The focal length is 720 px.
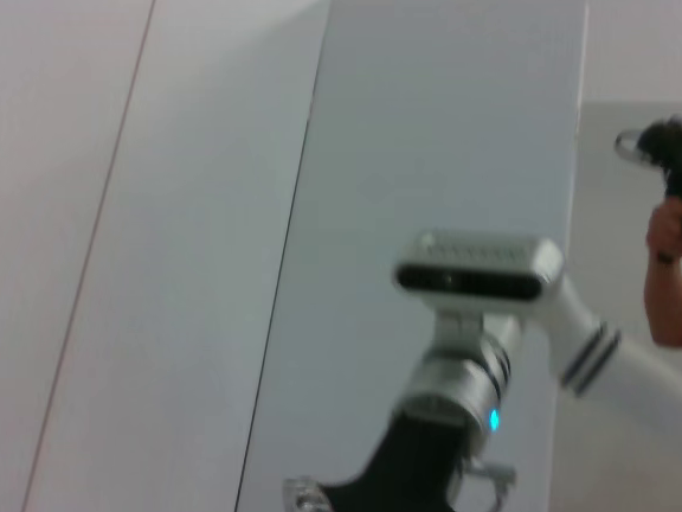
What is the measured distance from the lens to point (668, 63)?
2037 mm

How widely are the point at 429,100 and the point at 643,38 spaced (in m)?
1.305

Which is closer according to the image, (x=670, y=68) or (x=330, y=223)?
(x=330, y=223)

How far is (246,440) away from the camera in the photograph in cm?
95.9

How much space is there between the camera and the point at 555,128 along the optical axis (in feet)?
3.345

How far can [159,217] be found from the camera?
73.2 cm

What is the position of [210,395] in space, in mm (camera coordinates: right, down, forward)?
(-155, 165, 854)

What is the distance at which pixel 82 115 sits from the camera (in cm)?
61.6

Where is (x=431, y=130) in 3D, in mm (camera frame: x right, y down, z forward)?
(131, -181, 1049)

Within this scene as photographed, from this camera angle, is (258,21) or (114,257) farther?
(258,21)

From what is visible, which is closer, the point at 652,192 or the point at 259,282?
the point at 259,282

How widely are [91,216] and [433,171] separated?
0.535m

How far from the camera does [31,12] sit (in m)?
0.556

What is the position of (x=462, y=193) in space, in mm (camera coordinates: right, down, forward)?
(171, -88, 1014)

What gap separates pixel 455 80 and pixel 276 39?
0.272 m

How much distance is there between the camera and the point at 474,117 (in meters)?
1.043

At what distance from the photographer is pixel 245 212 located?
914 millimetres

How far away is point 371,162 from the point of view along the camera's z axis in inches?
41.36

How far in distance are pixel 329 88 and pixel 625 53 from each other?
1318mm

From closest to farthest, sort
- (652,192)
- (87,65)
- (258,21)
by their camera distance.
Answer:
(87,65)
(258,21)
(652,192)

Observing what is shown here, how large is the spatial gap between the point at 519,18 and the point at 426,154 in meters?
0.251

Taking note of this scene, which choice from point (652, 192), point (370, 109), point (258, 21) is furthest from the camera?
point (652, 192)

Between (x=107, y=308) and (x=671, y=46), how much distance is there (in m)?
1.906
